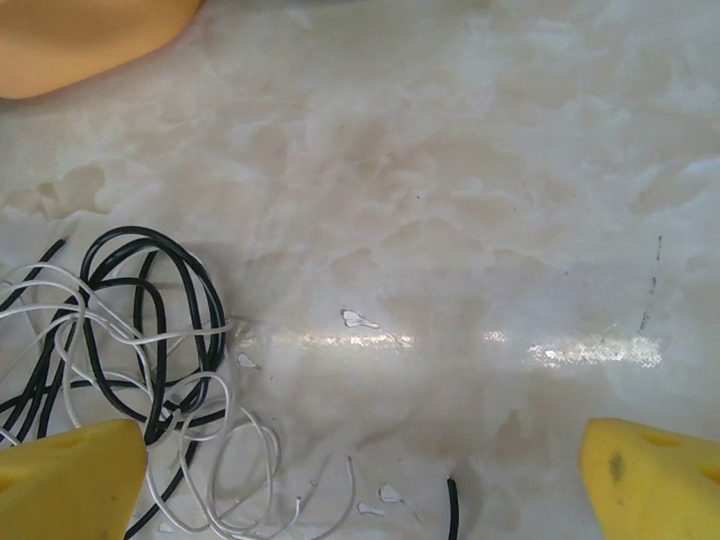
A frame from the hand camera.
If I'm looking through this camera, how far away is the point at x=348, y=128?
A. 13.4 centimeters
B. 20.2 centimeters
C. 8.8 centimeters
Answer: B.
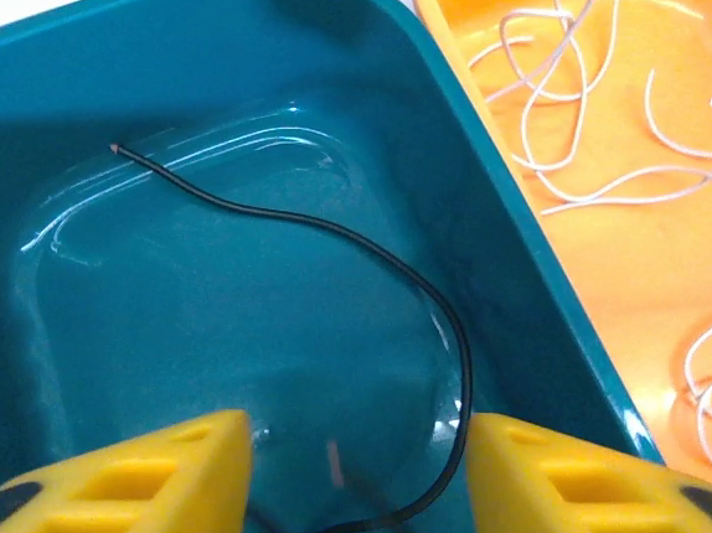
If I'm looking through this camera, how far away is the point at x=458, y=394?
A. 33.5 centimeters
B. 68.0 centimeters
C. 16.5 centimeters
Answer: C.
